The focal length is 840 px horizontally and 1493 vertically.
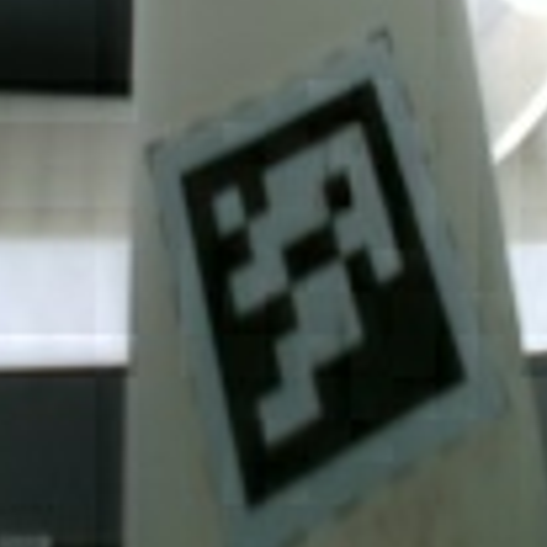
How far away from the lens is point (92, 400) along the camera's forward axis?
0.234 metres

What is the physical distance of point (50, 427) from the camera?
236mm

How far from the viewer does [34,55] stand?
19.1cm

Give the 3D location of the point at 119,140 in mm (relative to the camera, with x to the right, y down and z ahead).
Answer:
(-36, -17, 193)

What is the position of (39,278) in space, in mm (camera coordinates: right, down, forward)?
(-50, 1, 180)

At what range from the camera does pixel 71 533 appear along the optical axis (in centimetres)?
25.3

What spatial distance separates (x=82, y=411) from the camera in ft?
0.771

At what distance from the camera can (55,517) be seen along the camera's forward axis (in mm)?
250

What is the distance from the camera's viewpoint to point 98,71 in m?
0.195

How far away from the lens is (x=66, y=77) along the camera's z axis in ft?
0.639

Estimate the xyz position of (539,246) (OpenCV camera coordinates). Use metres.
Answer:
(0.061, -0.004, 0.194)

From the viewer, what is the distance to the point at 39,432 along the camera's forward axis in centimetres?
23.6
